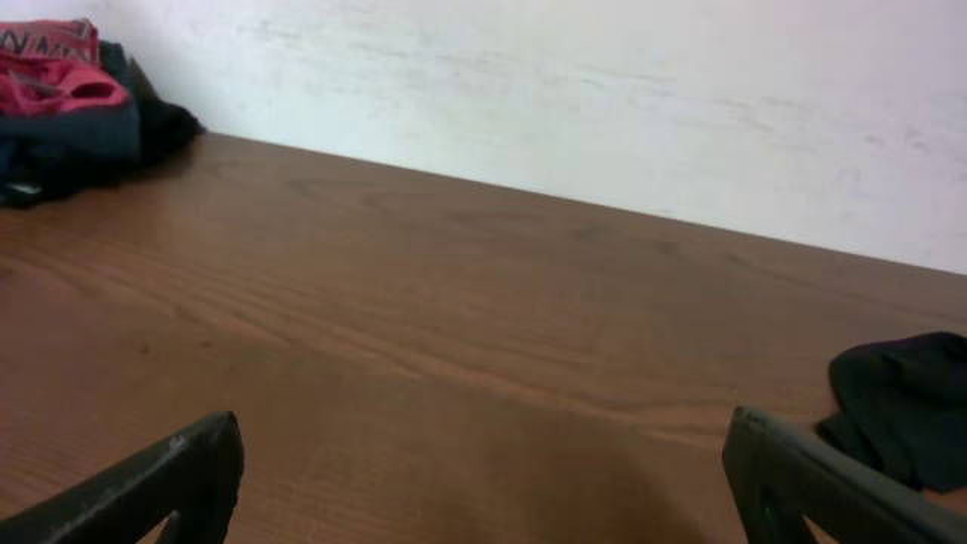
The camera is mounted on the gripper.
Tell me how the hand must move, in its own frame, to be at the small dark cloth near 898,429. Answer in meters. right: 0.276, down: 0.159, forward: 0.179
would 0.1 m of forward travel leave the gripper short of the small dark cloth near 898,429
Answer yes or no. yes
